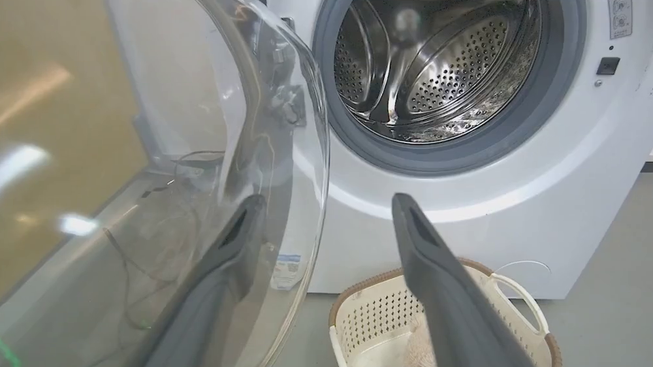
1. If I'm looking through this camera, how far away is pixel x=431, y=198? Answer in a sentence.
I'd say 52.3cm.
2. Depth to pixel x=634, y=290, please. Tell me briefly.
64.8cm.
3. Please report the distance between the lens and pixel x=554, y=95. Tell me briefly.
41.1cm.
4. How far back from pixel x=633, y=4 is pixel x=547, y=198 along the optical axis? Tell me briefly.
14.2cm, approximately.
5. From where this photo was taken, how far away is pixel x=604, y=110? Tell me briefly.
Estimated at 41.4cm.
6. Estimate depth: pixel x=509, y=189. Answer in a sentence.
It's 49.9cm away.
